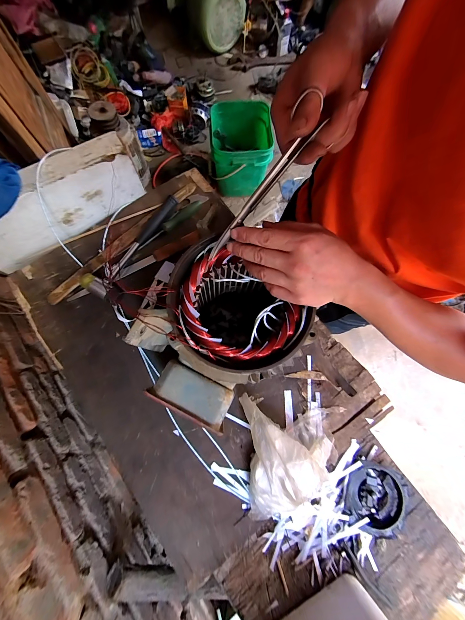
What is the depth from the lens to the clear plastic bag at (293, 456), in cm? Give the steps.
Edges: (255, 401), (255, 518)
Physical span across the line of sight ~ 19.7 cm
Span in pixels = 518 - 401 = 117 px
Focal length ~ 240 px
Distance from the camera = focal length * physical span / span in pixels = 240 * 19.7 / 117 = 40.4 cm
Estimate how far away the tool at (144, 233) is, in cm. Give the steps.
Edges: (175, 198), (108, 277)
Physical span across the line of sight ~ 22.4 cm
Span in pixels = sqrt((175 - 108)**2 + (277 - 198)**2) = 104 px
Distance from the camera = focal length * physical span / span in pixels = 240 * 22.4 / 104 = 51.7 cm
